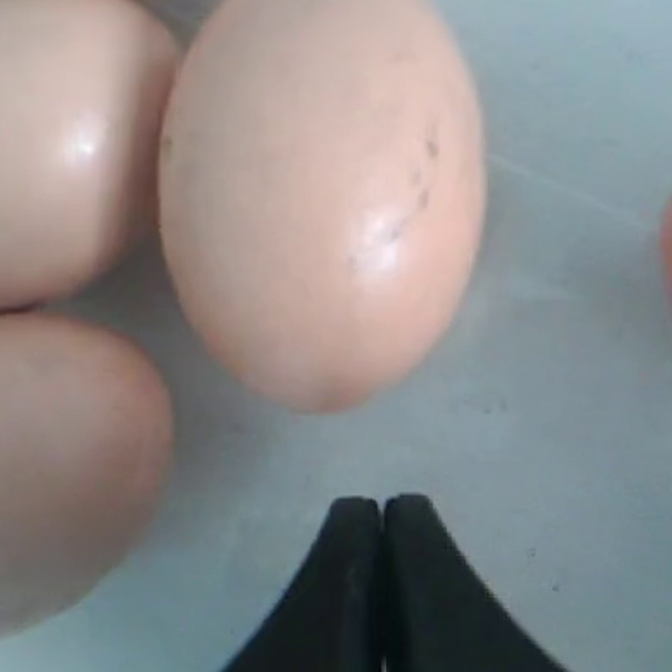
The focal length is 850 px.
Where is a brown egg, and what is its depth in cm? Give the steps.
Position in the image: (324, 187)
Edges: (161, 181), (485, 181)
Size in the image = 485 − 161 = 324 px
Actual size ≈ 4.0 cm
Depth = focal length × actual size / size in the image = 850 × 4.0 / 324 = 10.5 cm
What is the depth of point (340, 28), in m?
0.102
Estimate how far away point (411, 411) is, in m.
0.139
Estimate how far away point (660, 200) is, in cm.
13.2
